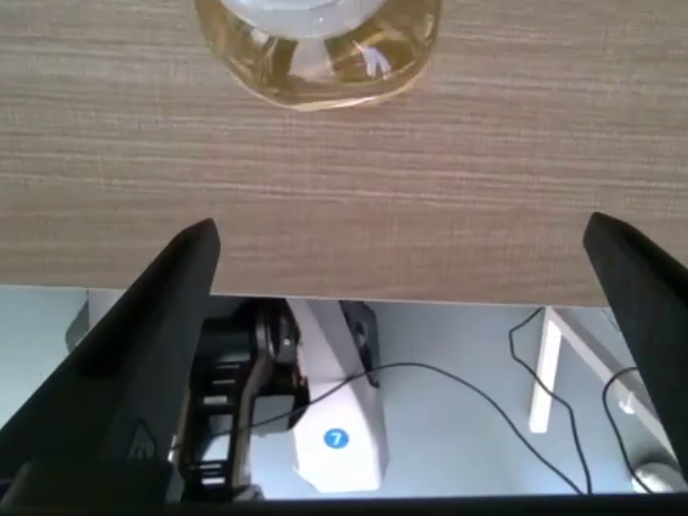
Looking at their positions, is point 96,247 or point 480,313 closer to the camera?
point 96,247

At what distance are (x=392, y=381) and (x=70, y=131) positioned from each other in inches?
39.42

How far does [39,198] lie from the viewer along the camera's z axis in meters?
0.266

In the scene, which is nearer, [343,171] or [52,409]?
[52,409]

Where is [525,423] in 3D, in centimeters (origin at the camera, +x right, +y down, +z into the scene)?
(45.7, 41.6, 116.0)

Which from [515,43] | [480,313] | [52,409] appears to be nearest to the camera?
[52,409]

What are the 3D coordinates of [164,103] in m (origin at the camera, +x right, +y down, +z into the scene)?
(-0.093, -0.081, 0.249)

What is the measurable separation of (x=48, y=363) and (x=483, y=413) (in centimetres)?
109.1

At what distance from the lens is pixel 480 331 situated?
1.106 metres

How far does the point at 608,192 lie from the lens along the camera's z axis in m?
0.250

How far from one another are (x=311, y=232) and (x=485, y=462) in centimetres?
113.9

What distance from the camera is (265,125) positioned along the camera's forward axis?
0.249 m

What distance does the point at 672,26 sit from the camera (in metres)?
0.226

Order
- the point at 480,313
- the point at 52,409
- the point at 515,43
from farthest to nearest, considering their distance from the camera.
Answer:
the point at 480,313 → the point at 515,43 → the point at 52,409

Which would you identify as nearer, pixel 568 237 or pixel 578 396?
pixel 568 237

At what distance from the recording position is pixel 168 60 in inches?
9.55

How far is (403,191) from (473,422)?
3.464 feet

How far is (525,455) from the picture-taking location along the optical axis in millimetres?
1182

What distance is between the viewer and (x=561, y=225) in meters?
0.257

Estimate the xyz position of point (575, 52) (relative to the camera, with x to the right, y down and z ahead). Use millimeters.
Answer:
(117, -104, 231)

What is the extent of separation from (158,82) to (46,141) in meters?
0.070

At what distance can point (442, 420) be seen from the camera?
1.168m

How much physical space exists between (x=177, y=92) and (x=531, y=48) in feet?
0.599
